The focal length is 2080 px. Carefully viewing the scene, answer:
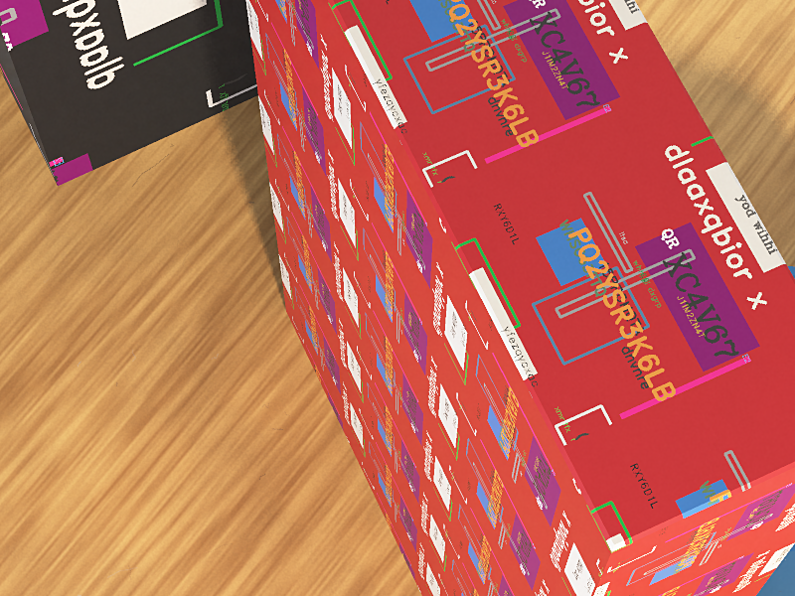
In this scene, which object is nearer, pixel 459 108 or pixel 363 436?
pixel 459 108

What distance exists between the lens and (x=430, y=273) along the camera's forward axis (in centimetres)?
42.7

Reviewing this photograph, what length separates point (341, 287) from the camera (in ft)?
1.84

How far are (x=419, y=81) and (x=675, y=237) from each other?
0.06 meters

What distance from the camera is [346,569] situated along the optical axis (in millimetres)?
684

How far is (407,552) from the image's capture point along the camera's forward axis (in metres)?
0.67

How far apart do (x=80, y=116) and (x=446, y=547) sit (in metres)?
0.21

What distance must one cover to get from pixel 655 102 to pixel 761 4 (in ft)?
1.23

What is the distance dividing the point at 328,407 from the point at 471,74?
312 millimetres

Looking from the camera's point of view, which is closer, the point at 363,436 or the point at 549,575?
the point at 549,575

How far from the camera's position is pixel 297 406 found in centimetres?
70.4

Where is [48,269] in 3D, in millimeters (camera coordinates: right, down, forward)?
(-121, -10, 721)

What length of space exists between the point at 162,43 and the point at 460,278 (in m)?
0.30

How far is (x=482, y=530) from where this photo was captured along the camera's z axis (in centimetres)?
50.3

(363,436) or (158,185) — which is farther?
(158,185)

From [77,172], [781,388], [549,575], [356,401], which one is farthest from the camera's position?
[77,172]

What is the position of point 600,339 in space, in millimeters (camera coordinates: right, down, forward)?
(38, 8, 385)

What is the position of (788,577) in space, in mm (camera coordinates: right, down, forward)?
(119, 85, 631)

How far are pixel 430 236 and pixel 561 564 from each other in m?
0.07

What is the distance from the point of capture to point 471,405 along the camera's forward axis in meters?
0.45

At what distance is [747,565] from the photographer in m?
0.46

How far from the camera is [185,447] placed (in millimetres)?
699

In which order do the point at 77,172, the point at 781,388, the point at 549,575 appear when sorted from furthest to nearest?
the point at 77,172, the point at 549,575, the point at 781,388
